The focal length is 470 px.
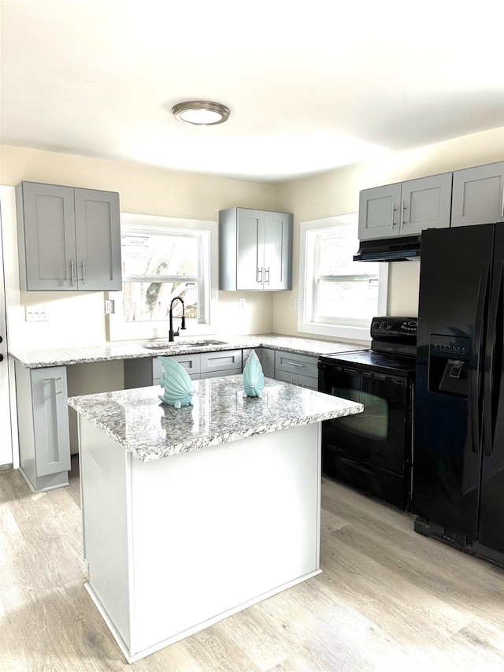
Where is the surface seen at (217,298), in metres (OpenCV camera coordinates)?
(-0.33, -0.36, 4.58)

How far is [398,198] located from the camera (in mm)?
3236

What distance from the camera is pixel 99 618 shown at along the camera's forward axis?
6.64 ft

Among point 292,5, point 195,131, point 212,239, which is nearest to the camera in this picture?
point 292,5

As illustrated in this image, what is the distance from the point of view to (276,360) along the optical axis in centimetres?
408

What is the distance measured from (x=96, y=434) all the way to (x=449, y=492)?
1.86 meters

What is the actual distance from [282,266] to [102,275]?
1759 millimetres

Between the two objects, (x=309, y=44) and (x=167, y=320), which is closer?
(x=309, y=44)

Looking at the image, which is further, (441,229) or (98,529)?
(441,229)

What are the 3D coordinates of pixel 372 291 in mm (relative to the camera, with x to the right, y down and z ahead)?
(1022, -380, 4016)

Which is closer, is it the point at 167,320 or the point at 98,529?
the point at 98,529

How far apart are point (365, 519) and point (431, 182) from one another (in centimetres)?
217

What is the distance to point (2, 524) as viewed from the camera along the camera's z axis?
2822mm

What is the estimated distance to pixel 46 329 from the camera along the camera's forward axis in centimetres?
368

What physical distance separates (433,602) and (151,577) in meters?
1.29

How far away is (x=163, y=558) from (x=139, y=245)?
291 centimetres

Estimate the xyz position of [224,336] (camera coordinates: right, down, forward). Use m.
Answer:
(-0.27, 0.00, 4.67)

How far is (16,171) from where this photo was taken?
11.3 ft

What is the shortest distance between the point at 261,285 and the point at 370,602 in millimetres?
2925

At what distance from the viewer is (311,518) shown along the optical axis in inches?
89.7

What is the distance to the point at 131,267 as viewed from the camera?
410 centimetres

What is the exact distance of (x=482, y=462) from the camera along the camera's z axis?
94.4 inches

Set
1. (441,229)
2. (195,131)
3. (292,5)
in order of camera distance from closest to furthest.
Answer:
(292,5)
(441,229)
(195,131)
